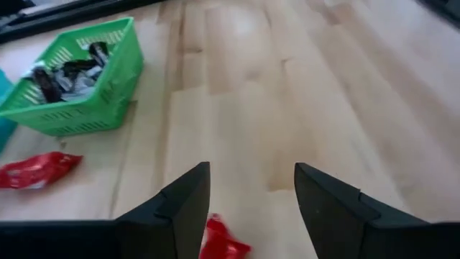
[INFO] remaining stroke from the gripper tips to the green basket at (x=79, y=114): 12.0 centimetres.
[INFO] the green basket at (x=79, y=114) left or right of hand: Left.
